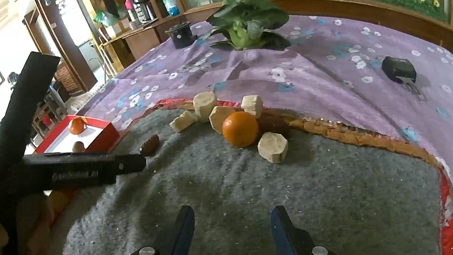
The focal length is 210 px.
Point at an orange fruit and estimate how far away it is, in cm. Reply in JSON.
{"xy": [239, 128], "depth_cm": 18.6}
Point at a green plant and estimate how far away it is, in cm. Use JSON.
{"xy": [243, 19], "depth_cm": 31.5}
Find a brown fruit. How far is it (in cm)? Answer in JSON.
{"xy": [151, 145], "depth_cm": 22.9}
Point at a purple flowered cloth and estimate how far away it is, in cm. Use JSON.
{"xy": [326, 85], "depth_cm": 22.1}
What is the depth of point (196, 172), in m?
0.200
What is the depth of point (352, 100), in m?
0.201
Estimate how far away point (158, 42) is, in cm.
134.9
